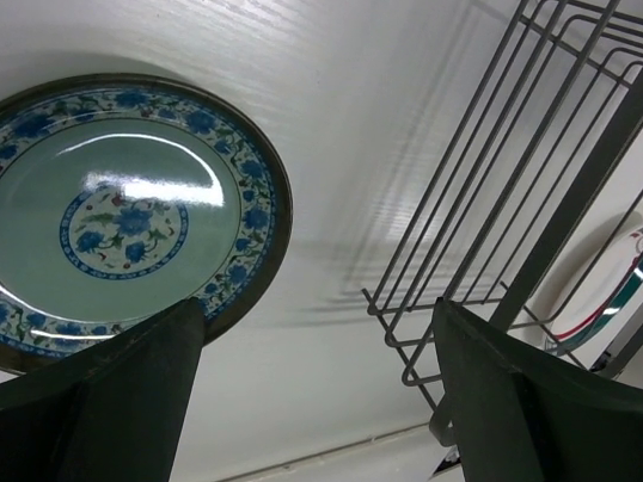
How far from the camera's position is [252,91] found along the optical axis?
210 millimetres

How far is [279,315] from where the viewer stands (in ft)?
0.986

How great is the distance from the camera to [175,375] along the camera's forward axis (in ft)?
0.400

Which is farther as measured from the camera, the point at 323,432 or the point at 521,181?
the point at 323,432

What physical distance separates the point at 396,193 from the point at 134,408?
0.735ft

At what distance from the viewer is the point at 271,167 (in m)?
0.219

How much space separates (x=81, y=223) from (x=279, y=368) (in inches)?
6.98

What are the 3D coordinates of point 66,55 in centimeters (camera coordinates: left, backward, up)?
(9.0, -16.8, 6.5)

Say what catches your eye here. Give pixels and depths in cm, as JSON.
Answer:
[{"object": "teal patterned plate", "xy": [105, 218], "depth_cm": 20.4}]

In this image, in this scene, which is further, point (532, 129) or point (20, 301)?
point (532, 129)

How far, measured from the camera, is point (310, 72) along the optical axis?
0.219m

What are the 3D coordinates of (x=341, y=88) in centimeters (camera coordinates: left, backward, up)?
(-1.0, -23.3, 7.5)

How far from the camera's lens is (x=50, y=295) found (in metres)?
0.210

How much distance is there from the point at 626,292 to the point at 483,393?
66.0 centimetres

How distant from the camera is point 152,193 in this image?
8.21 inches

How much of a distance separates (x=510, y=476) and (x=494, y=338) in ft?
0.097

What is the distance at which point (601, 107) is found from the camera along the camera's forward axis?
1.156 feet

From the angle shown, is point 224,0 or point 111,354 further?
point 224,0
